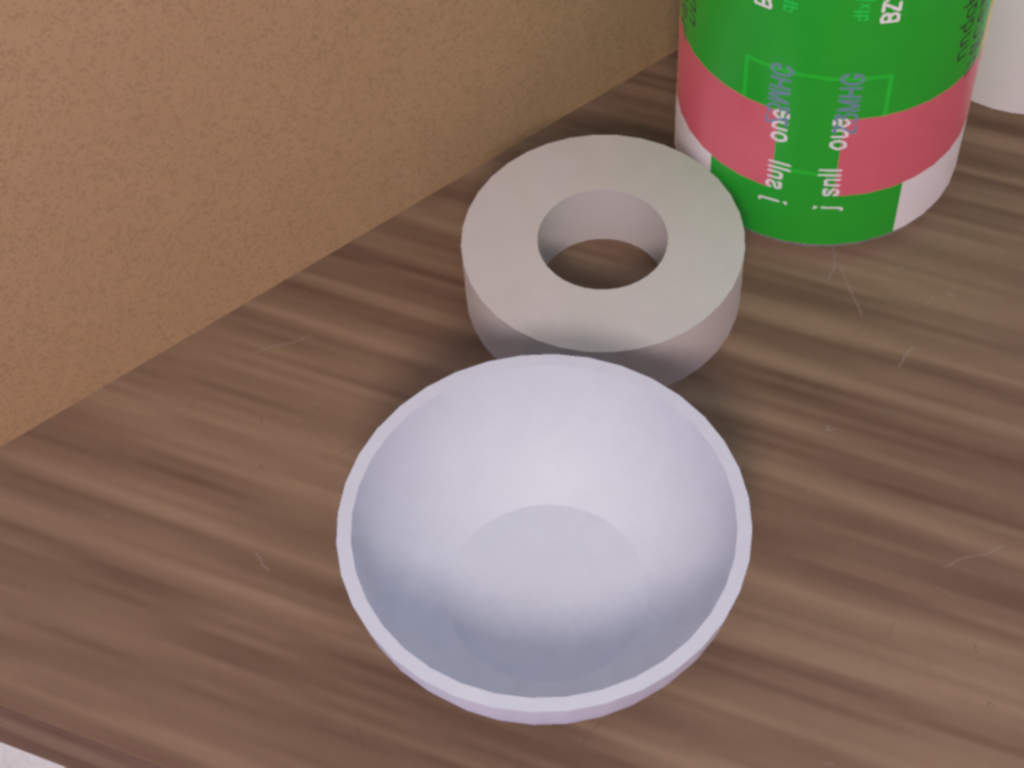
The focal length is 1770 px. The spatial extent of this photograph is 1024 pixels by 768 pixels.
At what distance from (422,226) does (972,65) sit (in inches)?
5.65

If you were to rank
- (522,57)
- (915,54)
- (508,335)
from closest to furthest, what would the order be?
1. (915,54)
2. (508,335)
3. (522,57)

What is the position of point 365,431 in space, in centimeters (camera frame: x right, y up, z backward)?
(-3.5, -1.1, -42.6)

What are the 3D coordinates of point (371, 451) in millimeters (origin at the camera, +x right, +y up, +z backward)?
(-30, -15, -381)

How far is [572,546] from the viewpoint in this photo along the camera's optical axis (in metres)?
0.400

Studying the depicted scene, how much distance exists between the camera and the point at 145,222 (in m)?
0.408

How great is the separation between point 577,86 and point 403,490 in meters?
0.141

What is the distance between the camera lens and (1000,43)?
1.510 feet

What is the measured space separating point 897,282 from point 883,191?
0.025 m

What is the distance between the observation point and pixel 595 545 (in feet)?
1.312

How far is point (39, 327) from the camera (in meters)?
0.409

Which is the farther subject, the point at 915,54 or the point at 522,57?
the point at 522,57

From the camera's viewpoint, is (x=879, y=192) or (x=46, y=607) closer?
(x=46, y=607)

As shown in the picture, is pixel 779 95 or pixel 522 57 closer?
pixel 779 95

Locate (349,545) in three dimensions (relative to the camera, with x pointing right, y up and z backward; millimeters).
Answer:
(-34, -34, -368)

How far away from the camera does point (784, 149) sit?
1.385ft

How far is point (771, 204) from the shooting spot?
1.441 ft

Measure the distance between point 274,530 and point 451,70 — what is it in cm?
12.3

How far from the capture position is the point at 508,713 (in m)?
0.348

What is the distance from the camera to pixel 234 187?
419 mm

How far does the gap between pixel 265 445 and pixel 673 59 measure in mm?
164

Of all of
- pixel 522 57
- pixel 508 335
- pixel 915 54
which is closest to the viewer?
pixel 915 54

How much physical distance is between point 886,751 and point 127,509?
0.594 ft
